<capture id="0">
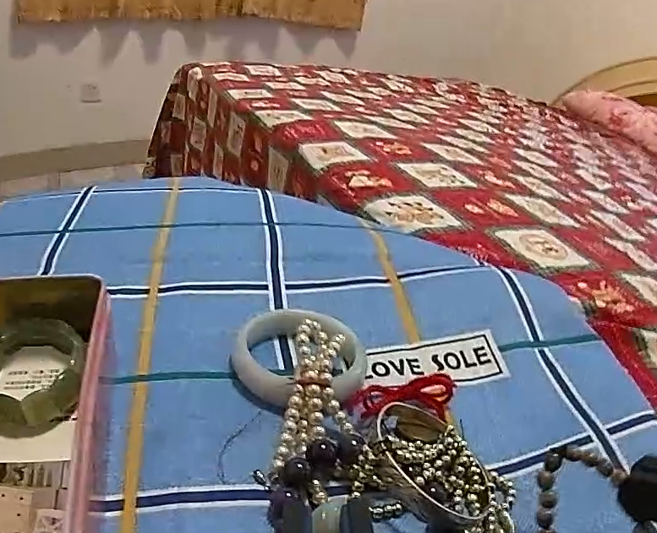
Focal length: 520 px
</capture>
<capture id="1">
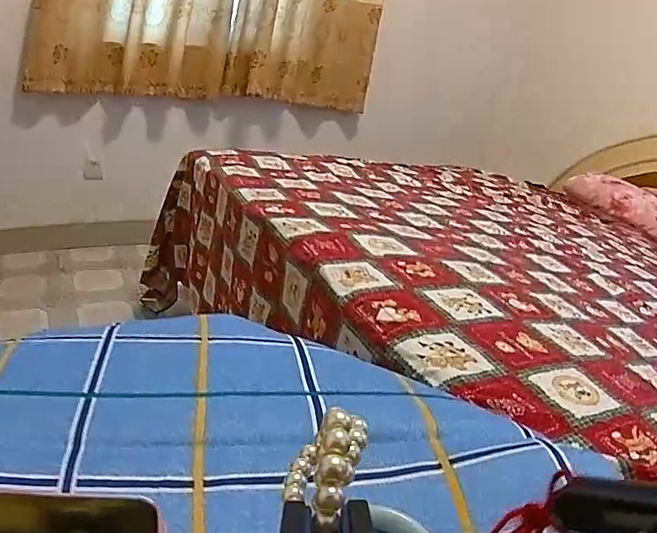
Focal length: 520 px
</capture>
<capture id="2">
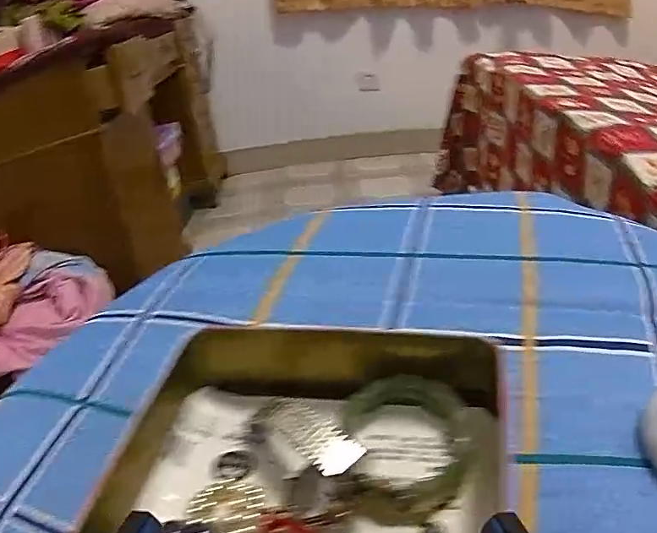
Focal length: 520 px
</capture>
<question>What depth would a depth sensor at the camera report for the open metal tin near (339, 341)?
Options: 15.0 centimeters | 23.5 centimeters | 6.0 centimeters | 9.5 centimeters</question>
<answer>23.5 centimeters</answer>
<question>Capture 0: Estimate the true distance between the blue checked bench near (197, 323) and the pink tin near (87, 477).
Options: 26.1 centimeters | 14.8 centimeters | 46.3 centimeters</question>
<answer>14.8 centimeters</answer>
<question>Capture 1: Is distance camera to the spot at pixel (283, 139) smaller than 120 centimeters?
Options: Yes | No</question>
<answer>No</answer>
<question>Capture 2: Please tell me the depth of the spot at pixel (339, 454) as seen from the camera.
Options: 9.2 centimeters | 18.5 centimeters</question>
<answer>18.5 centimeters</answer>
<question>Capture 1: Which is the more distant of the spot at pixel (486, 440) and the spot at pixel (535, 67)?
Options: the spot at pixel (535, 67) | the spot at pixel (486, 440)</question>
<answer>the spot at pixel (535, 67)</answer>
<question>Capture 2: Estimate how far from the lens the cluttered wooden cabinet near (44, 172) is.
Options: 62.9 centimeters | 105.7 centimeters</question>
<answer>105.7 centimeters</answer>
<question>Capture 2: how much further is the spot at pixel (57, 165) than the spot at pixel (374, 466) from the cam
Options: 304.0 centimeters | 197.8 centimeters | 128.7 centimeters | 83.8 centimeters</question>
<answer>83.8 centimeters</answer>
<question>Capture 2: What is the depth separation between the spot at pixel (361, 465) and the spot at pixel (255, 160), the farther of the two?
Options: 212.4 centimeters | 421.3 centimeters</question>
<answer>212.4 centimeters</answer>
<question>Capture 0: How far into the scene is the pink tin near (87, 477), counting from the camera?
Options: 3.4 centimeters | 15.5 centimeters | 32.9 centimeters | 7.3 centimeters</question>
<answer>15.5 centimeters</answer>
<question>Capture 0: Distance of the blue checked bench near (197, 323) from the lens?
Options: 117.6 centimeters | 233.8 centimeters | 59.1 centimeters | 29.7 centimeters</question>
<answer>29.7 centimeters</answer>
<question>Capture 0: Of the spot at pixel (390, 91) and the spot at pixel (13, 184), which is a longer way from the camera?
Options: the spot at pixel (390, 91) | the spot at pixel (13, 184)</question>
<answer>the spot at pixel (13, 184)</answer>
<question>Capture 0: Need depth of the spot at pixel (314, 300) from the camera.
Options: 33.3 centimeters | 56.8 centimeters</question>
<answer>33.3 centimeters</answer>
